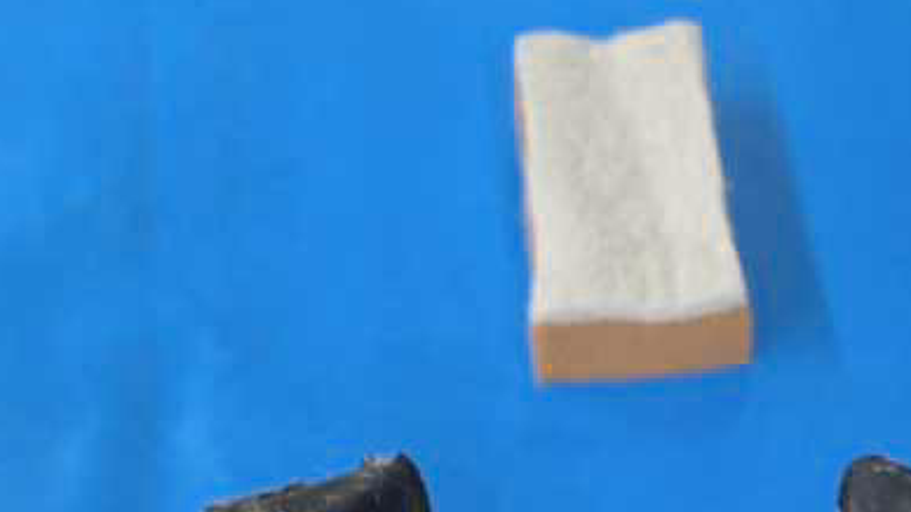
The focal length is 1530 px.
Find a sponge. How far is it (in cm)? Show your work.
Location: (635, 273)
Edge pixels: (527, 210), (723, 194)
Size in the image = sqrt((723 - 527)^2 + (210 - 194)^2) = 197 px
Actual size: about 5.3 cm
Distance = focal length * actual size / size in the image = 1530 * 5.3 / 197 = 41.2 cm
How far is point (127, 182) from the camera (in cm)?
44.7
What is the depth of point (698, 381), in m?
0.40
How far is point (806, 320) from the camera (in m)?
0.41
